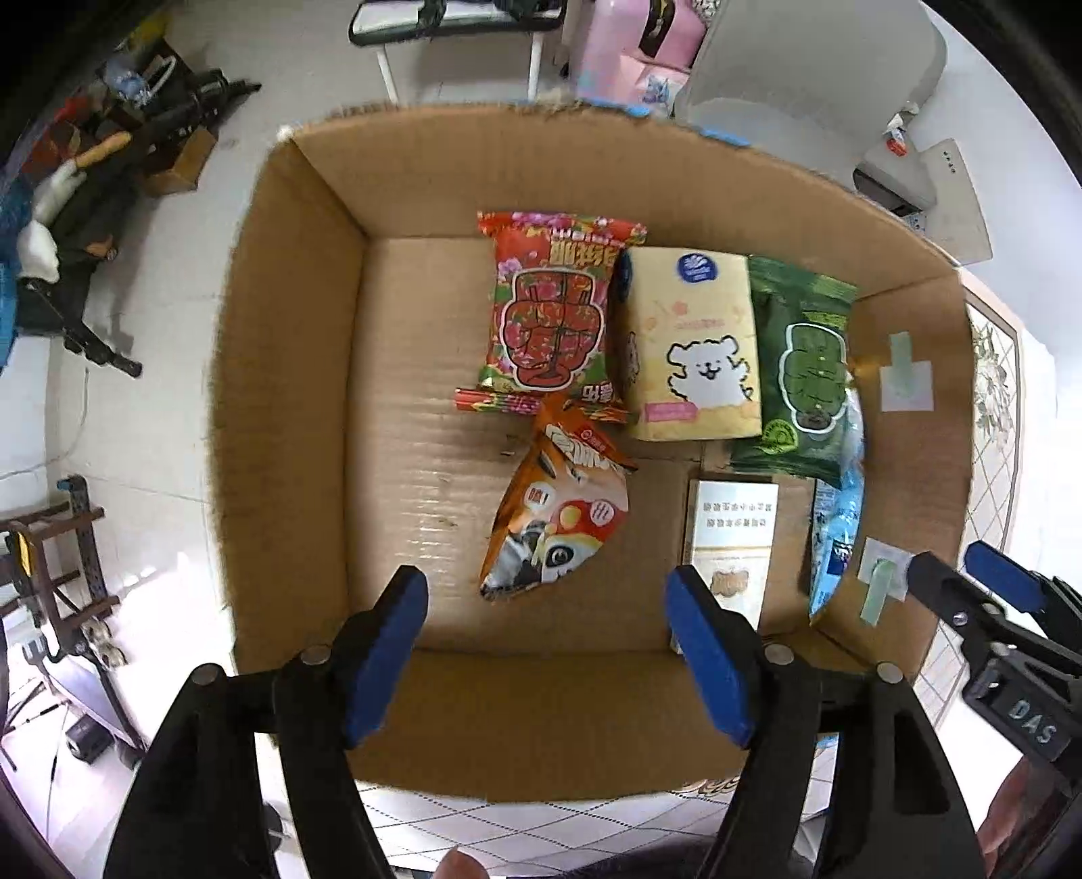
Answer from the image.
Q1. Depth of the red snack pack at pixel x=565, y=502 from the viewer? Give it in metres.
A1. Depth: 0.177 metres.

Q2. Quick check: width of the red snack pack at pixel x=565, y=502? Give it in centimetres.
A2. Looks like 5.1 centimetres.

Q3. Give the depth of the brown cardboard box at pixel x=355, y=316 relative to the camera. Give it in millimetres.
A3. Its depth is about 205 millimetres.

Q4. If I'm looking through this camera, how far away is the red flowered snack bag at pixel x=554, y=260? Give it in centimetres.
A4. 18.3 centimetres or so.

